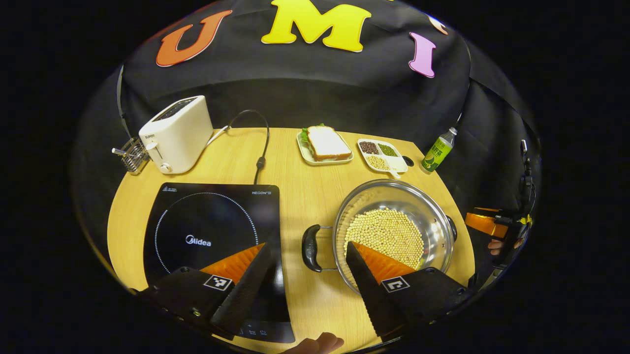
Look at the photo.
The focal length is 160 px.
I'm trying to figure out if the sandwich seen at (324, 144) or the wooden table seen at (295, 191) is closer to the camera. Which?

the wooden table

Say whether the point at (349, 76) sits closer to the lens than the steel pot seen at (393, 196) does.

no

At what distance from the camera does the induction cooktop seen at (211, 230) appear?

about 198 mm

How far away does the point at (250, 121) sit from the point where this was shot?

about 514 mm

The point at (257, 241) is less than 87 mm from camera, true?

no

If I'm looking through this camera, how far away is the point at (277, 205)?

about 257 mm

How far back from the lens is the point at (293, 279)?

about 208 mm

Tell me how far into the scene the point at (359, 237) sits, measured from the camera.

about 275 mm

